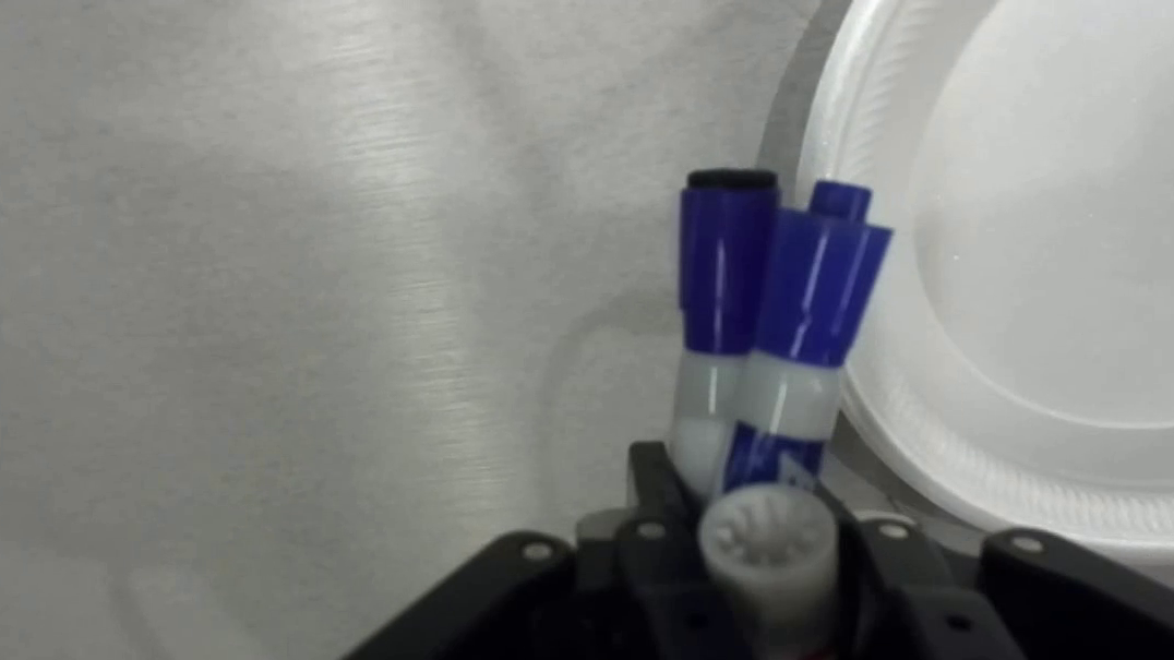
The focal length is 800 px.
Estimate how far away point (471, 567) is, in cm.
11.7
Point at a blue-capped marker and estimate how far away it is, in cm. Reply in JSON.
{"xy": [731, 194], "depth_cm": 13.9}
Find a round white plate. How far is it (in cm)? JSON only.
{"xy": [1042, 123], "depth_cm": 21.6}
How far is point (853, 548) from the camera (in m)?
0.125
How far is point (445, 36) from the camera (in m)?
0.223
